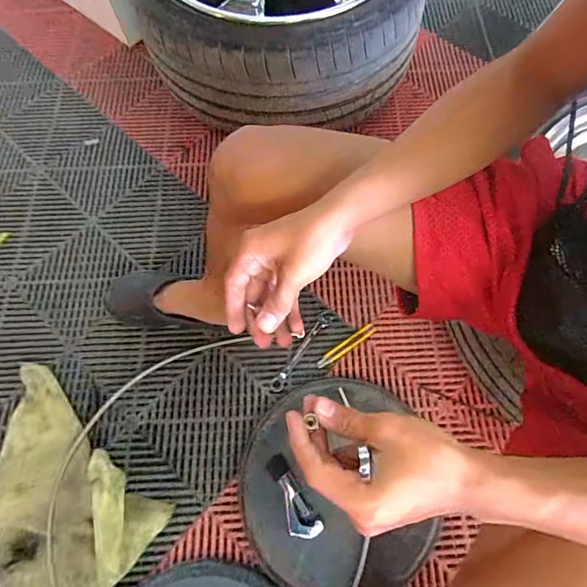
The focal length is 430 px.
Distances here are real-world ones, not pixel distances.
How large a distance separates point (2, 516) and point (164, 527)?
251 millimetres

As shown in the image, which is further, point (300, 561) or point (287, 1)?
point (287, 1)

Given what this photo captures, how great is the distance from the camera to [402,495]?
27.2 cm

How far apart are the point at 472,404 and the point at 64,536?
2.299 ft

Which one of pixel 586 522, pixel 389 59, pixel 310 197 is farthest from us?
pixel 389 59

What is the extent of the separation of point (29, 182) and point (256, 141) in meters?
0.82

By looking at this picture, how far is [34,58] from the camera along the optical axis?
1.15m

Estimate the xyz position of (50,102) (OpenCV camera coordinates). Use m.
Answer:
(-0.606, -0.481, 1.089)

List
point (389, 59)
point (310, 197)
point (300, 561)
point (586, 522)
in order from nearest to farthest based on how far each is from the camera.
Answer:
point (586, 522), point (310, 197), point (300, 561), point (389, 59)

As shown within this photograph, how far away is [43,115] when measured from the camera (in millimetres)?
1075

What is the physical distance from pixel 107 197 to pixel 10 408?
46.2 centimetres

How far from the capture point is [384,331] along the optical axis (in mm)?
831

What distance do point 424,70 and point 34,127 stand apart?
99.1cm

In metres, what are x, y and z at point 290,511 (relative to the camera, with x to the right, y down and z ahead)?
(-0.002, 0.336, 0.692)

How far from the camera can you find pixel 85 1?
3.660ft

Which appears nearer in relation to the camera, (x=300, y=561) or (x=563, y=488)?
(x=563, y=488)

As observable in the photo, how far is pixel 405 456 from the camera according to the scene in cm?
28.1

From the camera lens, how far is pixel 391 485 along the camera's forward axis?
0.27 metres

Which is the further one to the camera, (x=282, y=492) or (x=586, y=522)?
(x=282, y=492)

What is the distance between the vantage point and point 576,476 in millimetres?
279

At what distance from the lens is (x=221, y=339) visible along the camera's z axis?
0.84m

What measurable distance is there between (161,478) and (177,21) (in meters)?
0.83

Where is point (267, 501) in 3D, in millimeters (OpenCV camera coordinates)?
(-40, 340, 736)
